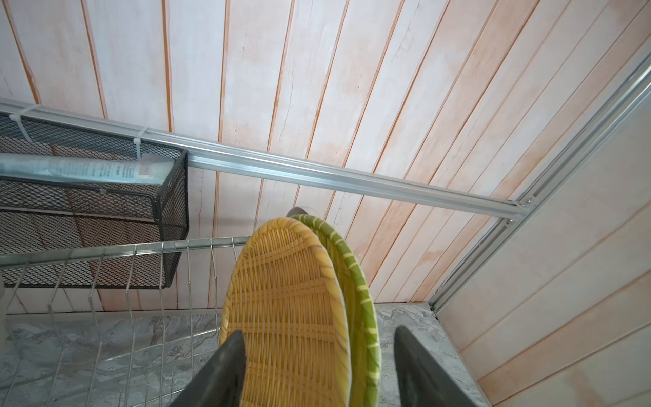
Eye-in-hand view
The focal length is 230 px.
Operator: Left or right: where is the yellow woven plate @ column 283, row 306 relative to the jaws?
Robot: left
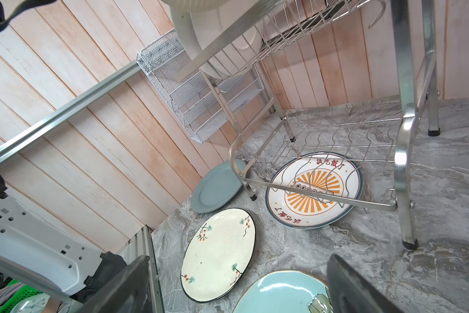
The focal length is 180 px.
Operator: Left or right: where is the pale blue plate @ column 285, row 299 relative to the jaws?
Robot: right
